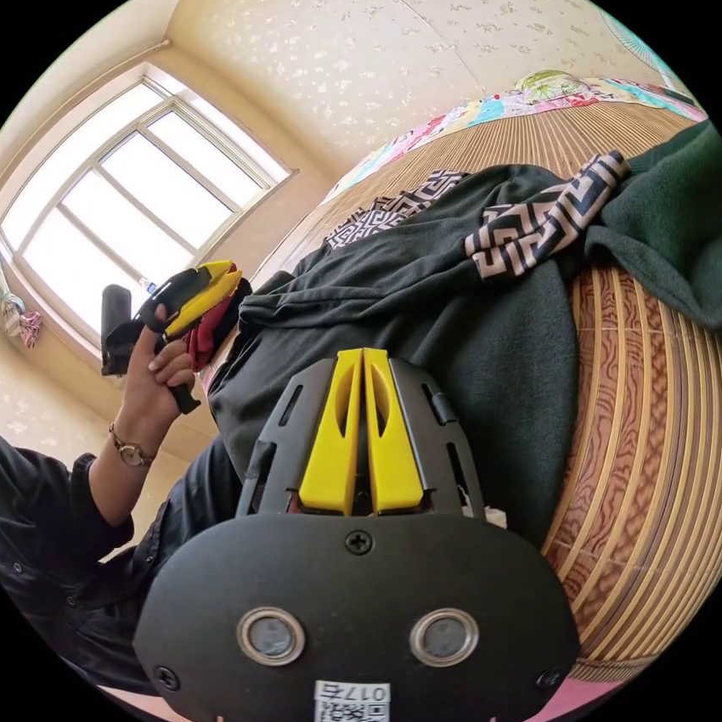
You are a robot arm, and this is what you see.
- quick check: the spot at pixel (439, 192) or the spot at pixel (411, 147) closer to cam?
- The spot at pixel (439, 192).
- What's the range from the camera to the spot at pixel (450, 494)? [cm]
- Approx. 5.9 cm.
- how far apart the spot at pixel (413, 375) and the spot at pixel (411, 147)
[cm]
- Approx. 110.1 cm.
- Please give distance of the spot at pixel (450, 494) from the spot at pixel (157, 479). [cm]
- Approx. 187.2 cm.
